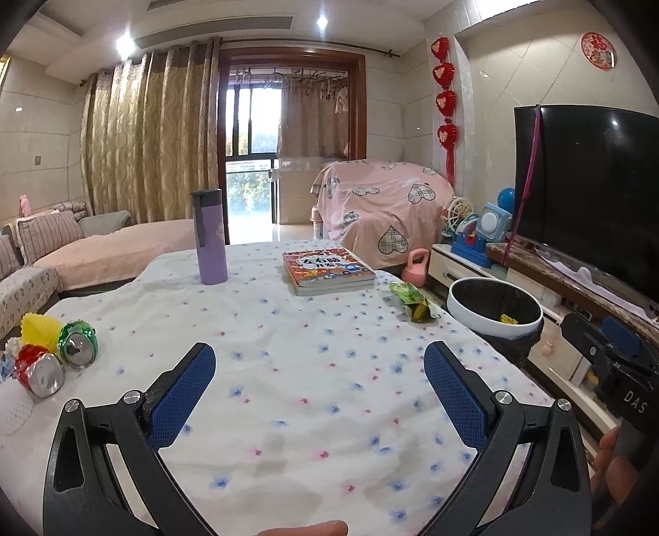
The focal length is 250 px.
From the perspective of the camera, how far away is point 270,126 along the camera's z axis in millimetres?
3366

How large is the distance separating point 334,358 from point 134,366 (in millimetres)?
271

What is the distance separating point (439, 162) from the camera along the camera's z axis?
1.693m

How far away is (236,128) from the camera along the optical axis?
10.797 feet

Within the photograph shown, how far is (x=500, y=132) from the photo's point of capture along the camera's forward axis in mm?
1139

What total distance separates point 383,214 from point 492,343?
1.410 m

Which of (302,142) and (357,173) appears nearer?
(357,173)

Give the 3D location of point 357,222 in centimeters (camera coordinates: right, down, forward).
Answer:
(25.5, -29.8, 155.8)

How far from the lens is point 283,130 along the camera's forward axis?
128.17 inches

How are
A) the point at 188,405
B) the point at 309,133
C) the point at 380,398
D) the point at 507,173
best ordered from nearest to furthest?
1. the point at 188,405
2. the point at 380,398
3. the point at 507,173
4. the point at 309,133

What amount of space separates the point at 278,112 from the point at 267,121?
0.203m

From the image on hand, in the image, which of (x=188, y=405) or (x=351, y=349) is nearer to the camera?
(x=188, y=405)

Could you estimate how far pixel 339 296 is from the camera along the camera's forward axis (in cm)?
46.6

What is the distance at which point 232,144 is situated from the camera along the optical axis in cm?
337.6

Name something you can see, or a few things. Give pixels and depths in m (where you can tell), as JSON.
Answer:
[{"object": "flowery tablecloth", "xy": [288, 371], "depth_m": 0.285}, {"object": "yellow cupcake liner", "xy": [39, 332]}]

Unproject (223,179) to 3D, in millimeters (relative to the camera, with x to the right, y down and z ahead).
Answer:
(-908, -881, 2250)

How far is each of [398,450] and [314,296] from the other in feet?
1.049

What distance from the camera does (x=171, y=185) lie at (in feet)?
6.564
